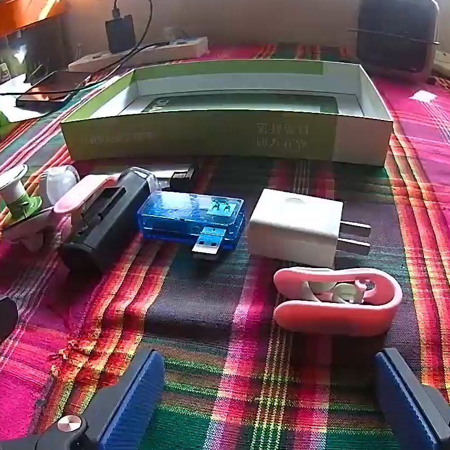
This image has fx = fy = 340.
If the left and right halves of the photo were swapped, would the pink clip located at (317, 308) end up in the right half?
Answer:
no
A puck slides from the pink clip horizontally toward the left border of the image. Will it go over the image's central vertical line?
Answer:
yes
